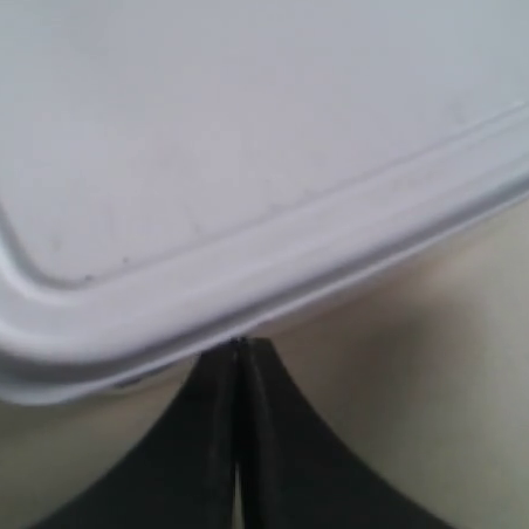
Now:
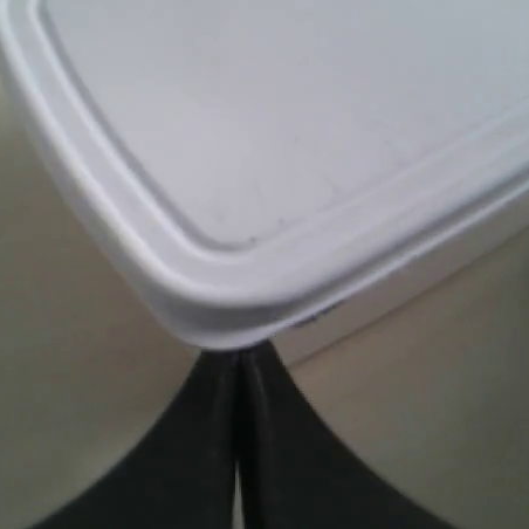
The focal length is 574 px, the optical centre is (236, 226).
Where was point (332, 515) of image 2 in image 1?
on the gripper
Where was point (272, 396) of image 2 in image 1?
on the gripper
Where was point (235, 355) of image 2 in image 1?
on the gripper
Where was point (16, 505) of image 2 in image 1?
out of view
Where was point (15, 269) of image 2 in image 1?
out of view
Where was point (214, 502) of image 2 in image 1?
on the gripper
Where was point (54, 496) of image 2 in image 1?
out of view
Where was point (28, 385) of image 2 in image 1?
out of view
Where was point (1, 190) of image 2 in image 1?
out of view
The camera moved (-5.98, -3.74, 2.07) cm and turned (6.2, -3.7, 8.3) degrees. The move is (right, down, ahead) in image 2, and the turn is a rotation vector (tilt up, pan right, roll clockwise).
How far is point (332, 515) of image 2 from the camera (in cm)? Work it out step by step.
Match in image 1: it moves with the camera, so can't triangulate
Depth by eye ≈ 6.1 cm
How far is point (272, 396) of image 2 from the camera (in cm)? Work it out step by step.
Match in image 1: it moves with the camera, so can't triangulate
Depth by eye ≈ 9.1 cm
